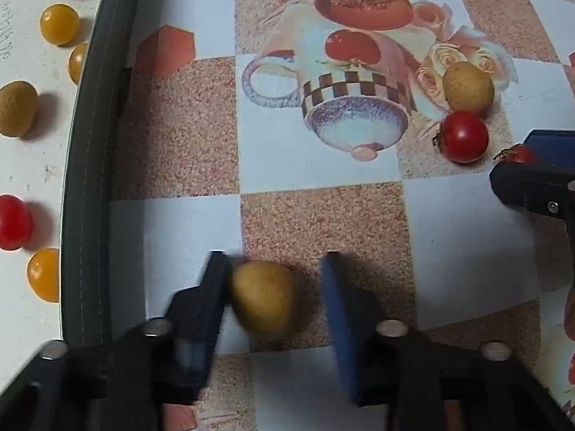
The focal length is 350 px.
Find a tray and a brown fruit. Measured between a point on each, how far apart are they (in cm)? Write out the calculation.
Tray: at (90, 147), depth ≈ 11.8 cm
Brown fruit: at (263, 297), depth ≈ 10.1 cm
Offset across the image ≈ 8.1 cm
Depth offset = 11.8 - 10.1 = 1.7 cm
Total distance = √(offset across the image² + depth offset²) = √(8.1² + 1.7²) = 8.3 cm
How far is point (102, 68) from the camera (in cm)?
12.7
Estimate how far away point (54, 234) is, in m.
0.125
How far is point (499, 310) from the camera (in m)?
0.119
